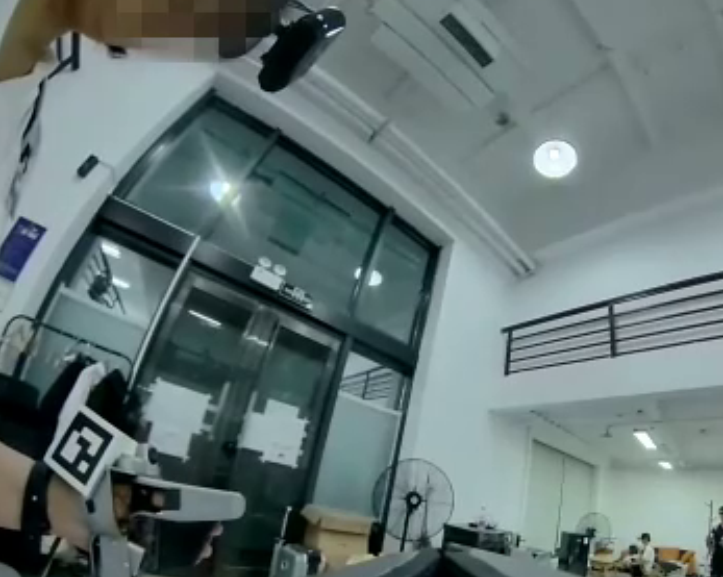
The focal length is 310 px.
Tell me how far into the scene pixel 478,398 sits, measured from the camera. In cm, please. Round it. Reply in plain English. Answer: In this image, the depth of pixel 478,398 is roughly 359 centimeters.
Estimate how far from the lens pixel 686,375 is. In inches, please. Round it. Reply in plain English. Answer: Pixel 686,375 has a depth from the camera of 72 inches.
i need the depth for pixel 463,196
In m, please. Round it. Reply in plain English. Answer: In camera coordinates, pixel 463,196 has a depth of 4.25 meters.
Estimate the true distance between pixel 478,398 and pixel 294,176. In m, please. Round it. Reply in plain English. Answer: The segment joining pixel 478,398 and pixel 294,176 has a length of 3.54 meters.
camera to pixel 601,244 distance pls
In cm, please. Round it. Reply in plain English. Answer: The camera is separated from pixel 601,244 by 387 centimeters.
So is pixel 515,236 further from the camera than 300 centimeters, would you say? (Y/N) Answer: Y.
